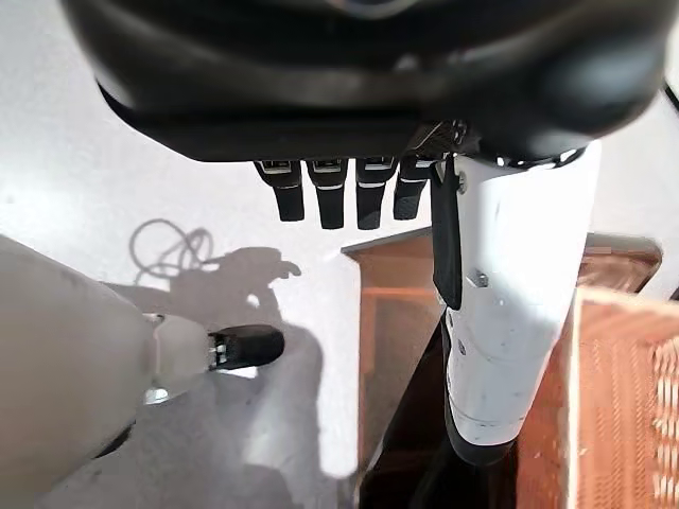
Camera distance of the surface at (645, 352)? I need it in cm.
About 38.5cm
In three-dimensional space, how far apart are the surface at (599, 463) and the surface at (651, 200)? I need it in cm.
About 112.1cm
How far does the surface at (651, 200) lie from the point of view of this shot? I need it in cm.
About 111.0cm
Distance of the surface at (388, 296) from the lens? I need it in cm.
About 65.7cm
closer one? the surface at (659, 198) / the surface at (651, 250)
The surface at (651, 250)
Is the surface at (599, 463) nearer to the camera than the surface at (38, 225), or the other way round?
The surface at (599, 463)
